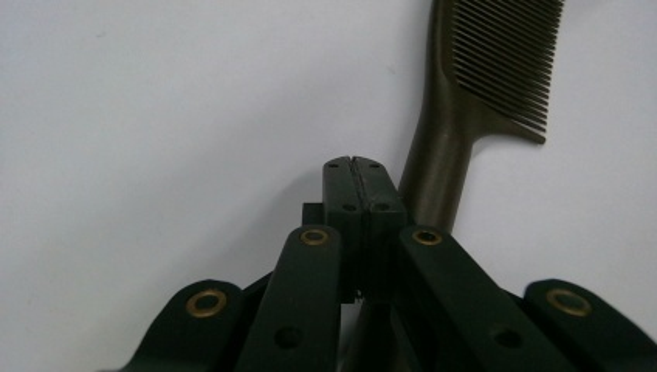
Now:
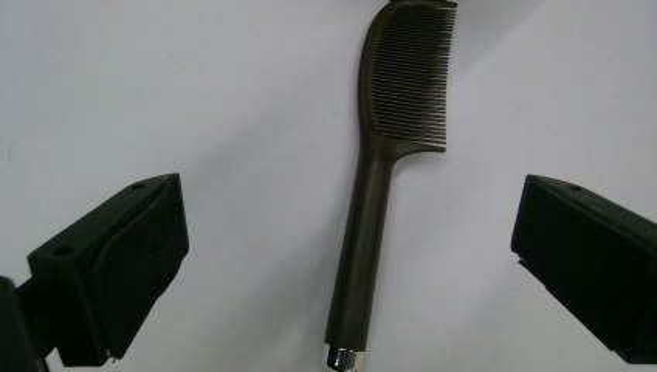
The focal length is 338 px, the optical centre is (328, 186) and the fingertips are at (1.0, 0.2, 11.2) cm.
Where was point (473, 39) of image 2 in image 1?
out of view
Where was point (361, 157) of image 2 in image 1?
[424, 121]
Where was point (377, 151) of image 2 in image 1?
[450, 114]
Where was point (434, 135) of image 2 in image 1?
[534, 116]
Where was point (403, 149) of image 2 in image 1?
[489, 122]
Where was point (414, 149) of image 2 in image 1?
[504, 128]
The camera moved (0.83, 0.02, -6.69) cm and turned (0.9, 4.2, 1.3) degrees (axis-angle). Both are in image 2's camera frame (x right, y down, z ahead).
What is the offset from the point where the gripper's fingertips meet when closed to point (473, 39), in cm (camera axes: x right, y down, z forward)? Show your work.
Same point in image 1: out of view, so can't triangulate
Depth ≈ 21.6 cm
Right of the camera = (x - centre x) · depth / focal length = (473 - 328) · 21.6 / 338 = 9.3 cm
Down from the camera = (y - centre y) · depth / focal length = (39 - 186) · 21.6 / 338 = -9.4 cm
Offset = (right, down, depth) - fingertips = (9.3, -9.4, 21.6) - (1.0, 0.2, 11.2) = (8.3, -9.6, 10.4) cm
Would the fingertips close on that exact spot? no
